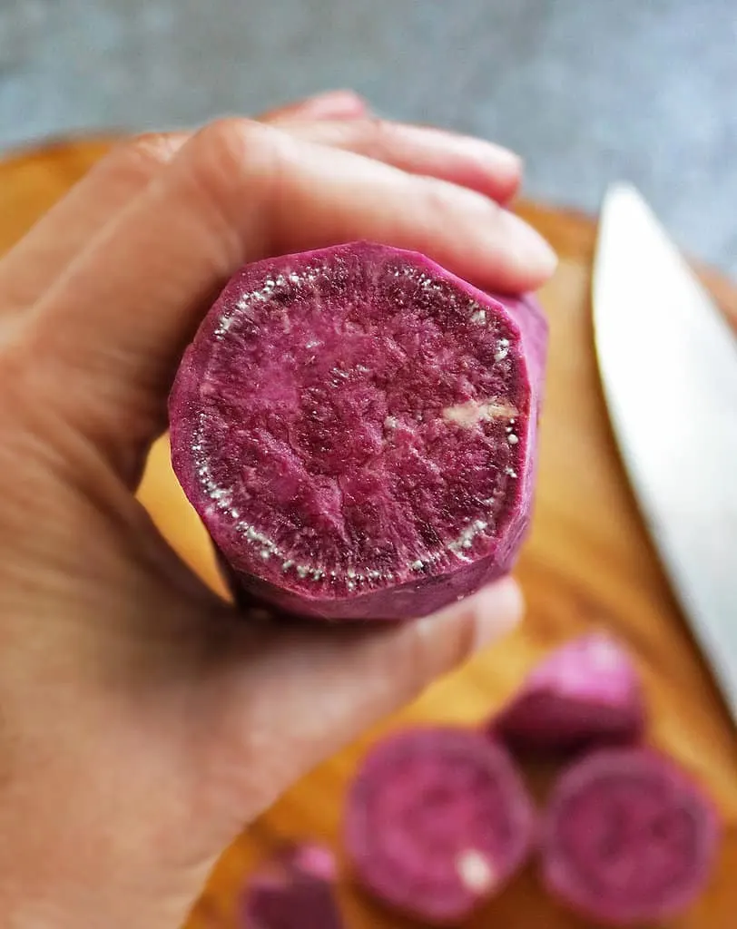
Along the camera's viewing axis, the purple sweet potato located at 361,432 is 22.3 cm out.
Between point 34,610 and point 276,512, the one that comes first in depth is point 276,512.
A string stretched from the purple sweet potato located at 361,432 to point 484,222 would measure 7.0 cm.
The camera is separated from point 63,532 by 26.7 cm.
